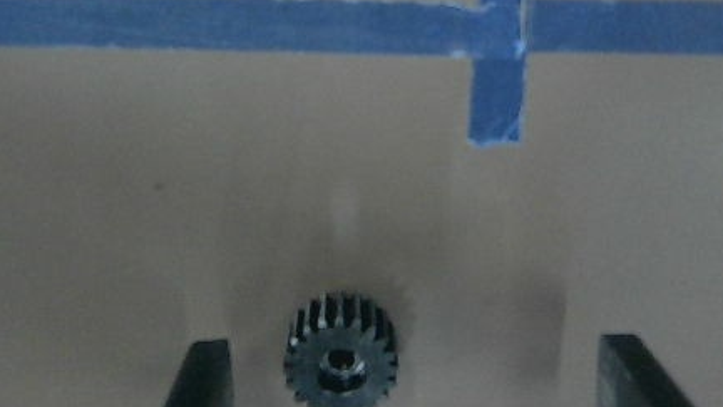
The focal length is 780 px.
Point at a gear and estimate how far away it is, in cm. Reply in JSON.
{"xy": [340, 364], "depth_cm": 14.9}
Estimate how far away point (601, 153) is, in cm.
14.7
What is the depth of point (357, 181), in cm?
14.7
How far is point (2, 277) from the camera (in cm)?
15.1
